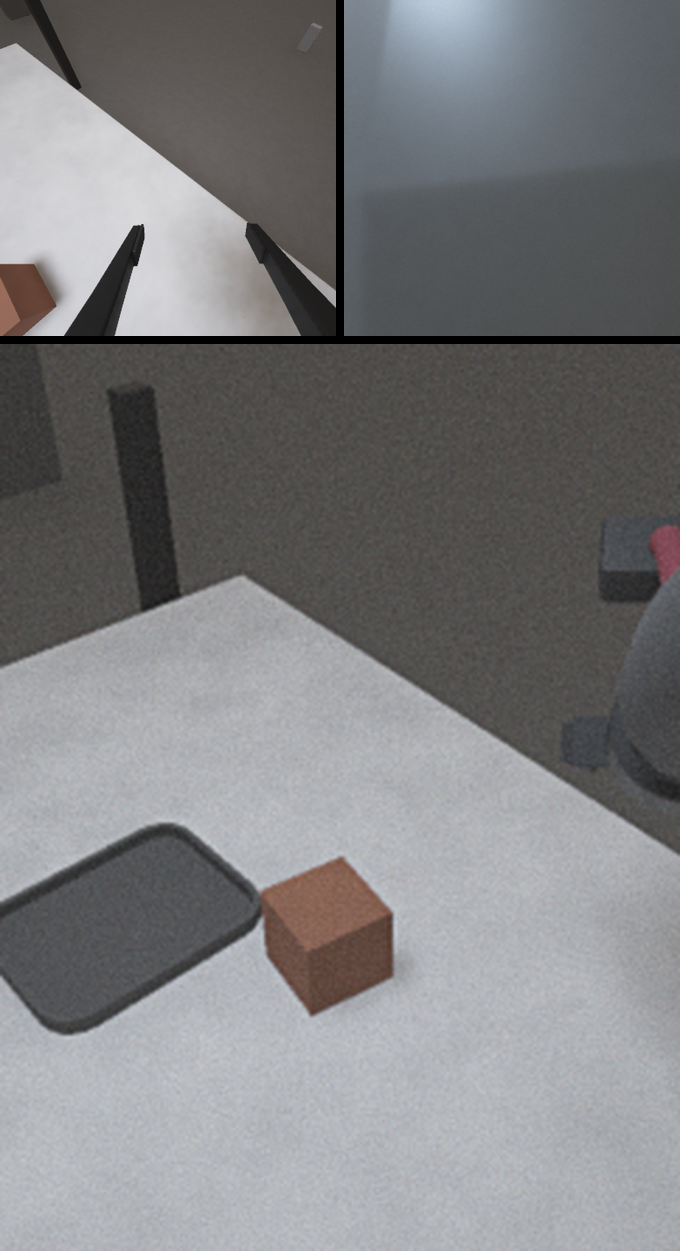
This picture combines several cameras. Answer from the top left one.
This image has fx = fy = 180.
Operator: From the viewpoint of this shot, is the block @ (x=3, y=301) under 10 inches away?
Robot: yep
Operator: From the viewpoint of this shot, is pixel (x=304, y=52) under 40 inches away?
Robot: nope
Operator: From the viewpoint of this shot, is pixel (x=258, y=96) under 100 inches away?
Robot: yep
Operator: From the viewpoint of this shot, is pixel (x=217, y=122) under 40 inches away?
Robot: nope
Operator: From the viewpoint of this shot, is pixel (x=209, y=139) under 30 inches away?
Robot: nope
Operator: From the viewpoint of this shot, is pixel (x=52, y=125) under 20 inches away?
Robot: yep
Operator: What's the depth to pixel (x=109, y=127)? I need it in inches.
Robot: 12.0 inches
